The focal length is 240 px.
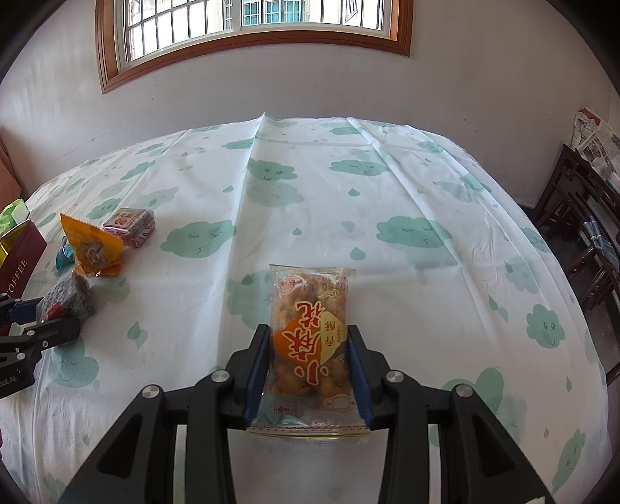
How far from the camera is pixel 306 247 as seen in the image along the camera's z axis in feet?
0.573

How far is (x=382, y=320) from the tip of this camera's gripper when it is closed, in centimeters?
4.6

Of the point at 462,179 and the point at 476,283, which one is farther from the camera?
the point at 462,179

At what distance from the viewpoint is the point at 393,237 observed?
0.601 feet

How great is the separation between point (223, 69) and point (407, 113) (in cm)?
88.4

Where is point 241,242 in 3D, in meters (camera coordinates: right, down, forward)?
(-0.048, -0.019, 0.177)

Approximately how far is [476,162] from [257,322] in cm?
46.9

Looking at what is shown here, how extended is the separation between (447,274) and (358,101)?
3.482 feet

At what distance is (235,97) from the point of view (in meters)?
0.845

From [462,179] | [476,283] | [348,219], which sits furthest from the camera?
[462,179]

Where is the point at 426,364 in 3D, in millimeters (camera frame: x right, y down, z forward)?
(70, 56, 117)

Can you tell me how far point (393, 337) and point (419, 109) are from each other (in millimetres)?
1219

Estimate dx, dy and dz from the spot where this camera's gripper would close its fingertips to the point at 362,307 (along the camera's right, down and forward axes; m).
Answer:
(0.034, -0.012, 0.013)

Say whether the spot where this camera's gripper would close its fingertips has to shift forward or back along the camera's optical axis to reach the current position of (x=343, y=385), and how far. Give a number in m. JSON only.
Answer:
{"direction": "back", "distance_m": 0.028}

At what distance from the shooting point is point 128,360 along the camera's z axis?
0.369ft

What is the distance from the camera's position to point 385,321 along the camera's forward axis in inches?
5.36

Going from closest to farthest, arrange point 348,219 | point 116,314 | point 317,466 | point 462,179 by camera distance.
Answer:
point 317,466 → point 116,314 → point 348,219 → point 462,179

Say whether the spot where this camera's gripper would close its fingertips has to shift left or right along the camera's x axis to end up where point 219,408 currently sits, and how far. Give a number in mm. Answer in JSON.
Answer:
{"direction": "left", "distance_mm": 28}

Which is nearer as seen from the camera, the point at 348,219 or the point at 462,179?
the point at 348,219

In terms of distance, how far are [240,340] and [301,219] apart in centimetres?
11.2

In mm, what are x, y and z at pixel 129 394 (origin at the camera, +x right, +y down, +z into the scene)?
(-104, 75, 98)

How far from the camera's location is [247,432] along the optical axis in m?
0.095

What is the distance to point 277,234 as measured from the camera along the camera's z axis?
0.184 metres

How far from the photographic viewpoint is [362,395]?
0.077 m

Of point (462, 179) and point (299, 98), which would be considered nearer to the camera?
point (462, 179)

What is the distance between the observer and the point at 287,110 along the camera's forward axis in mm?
914

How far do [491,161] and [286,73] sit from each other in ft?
4.181
